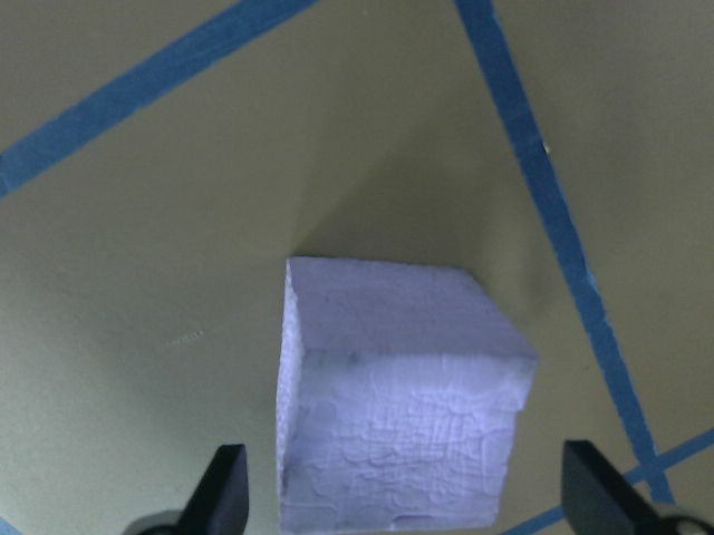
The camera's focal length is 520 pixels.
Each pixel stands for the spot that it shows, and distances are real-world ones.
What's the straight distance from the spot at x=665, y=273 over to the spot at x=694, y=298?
Approx. 1.9 cm
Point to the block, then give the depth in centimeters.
x=391, y=412, 12.6 cm
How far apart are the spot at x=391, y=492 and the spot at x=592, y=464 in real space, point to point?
Approx. 5.1 cm
